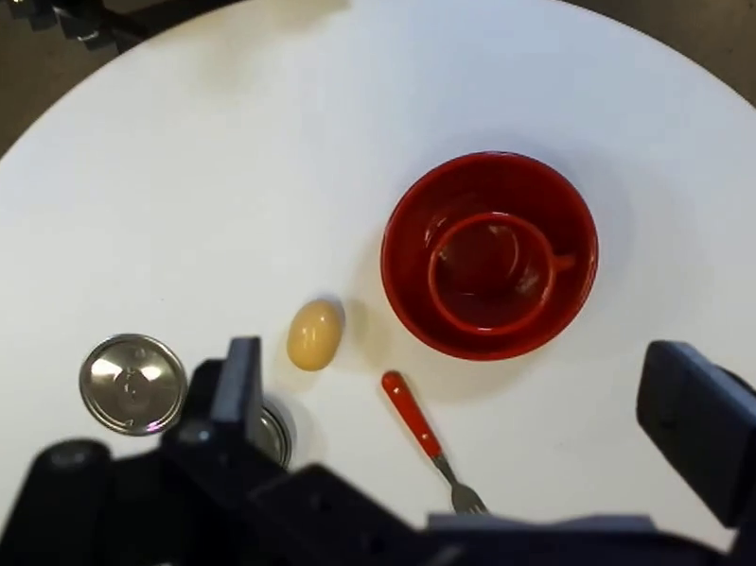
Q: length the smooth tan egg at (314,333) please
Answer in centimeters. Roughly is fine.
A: Roughly 6 cm.
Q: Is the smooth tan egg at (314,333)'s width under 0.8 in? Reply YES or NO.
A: NO.
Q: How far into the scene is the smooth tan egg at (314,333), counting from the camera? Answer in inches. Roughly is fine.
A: Roughly 22 in.
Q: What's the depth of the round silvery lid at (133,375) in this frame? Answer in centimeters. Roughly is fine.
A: Roughly 62 cm.
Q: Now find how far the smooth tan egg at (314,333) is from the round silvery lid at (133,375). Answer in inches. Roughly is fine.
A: Roughly 7 in.
